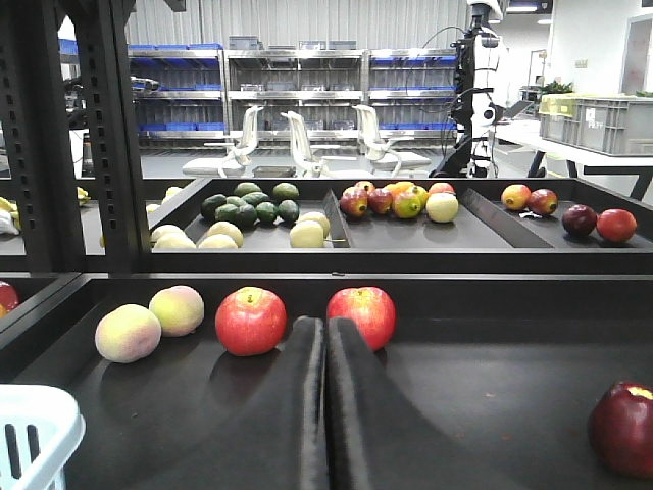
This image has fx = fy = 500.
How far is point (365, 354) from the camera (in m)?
0.097
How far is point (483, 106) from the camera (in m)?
2.200
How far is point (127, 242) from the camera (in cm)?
82.5
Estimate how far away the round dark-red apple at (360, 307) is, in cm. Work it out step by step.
Real size ≈ 9.1 cm
Edges: (339, 292), (393, 331)
Size in the image = √((393 − 339)² + (331 − 292)²) = 67 px
Distance = focal length × real size / size in the image = 500 × 9.1 / 67 = 67.9 cm
